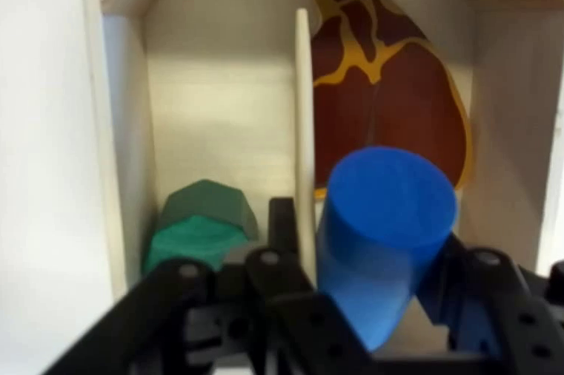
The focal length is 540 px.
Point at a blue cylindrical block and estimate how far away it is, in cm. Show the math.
Pixel: (387, 217)
Opposite edges: (323, 212), (426, 271)
Size in the image = √((426 − 323)² + (271 − 212)²) = 119 px
True size ≈ 2.9 cm
Distance from the camera = focal length × true size ÷ size in the image = 540 × 2.9 ÷ 119 = 13.2 cm
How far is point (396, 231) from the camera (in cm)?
12.9
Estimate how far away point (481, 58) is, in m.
0.203
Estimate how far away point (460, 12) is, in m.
0.205
